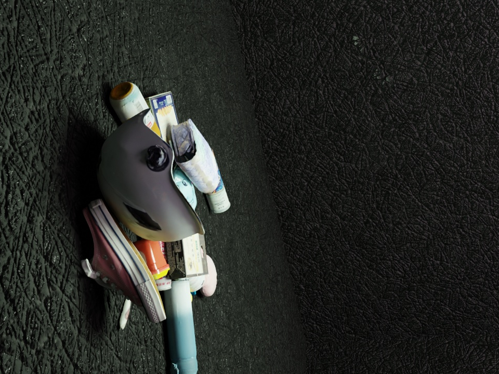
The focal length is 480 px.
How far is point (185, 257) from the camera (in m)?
1.046
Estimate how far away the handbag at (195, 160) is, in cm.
124.1
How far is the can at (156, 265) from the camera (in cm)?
104.2
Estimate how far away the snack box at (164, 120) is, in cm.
123.2
